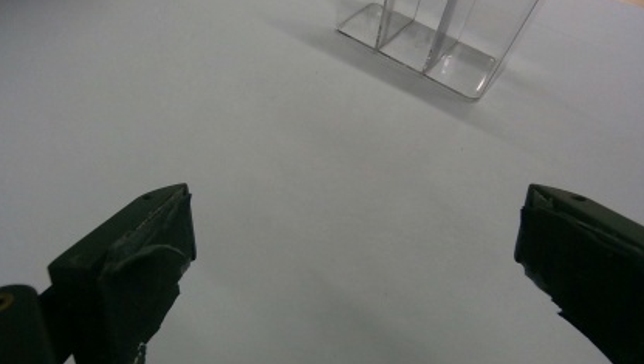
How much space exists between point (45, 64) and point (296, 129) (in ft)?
0.625

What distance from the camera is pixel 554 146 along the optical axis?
0.718ft

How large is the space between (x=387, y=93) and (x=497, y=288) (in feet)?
0.464

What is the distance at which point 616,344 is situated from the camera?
2.56 inches

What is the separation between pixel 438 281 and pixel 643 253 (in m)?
0.113

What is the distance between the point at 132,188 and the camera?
188 mm

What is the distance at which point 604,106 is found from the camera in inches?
9.53

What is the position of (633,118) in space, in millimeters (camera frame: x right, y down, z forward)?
(221, -45, 237)

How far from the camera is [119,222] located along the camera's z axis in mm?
68

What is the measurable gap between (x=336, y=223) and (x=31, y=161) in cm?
18.1

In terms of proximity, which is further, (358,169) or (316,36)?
(316,36)

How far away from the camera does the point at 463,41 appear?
0.769 ft

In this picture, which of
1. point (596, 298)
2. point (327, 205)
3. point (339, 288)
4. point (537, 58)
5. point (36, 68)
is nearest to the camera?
point (596, 298)

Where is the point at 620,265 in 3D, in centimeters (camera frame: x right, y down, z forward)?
(5.5, 1.6, 6.2)

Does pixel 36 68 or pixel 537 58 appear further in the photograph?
pixel 537 58

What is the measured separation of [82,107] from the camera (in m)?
0.219

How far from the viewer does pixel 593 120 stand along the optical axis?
0.234m

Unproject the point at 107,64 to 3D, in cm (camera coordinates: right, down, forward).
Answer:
(-15.6, -8.6, 24.2)

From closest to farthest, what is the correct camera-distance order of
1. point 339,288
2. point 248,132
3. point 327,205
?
point 339,288
point 327,205
point 248,132

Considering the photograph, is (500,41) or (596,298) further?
(500,41)

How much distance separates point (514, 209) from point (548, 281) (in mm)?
126

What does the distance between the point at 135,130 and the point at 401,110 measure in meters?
0.173

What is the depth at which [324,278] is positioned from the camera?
16.6 cm
